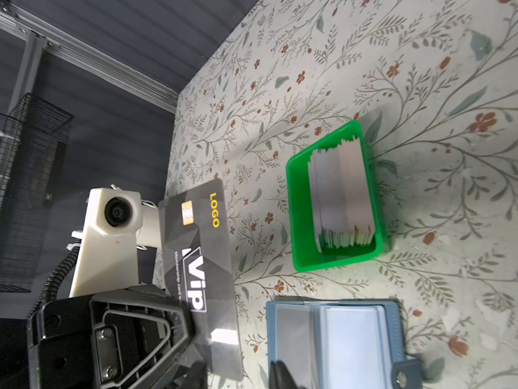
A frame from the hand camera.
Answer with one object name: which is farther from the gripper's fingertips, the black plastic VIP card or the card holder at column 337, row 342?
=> The card holder.
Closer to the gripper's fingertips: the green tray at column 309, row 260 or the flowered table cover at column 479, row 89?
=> The green tray.
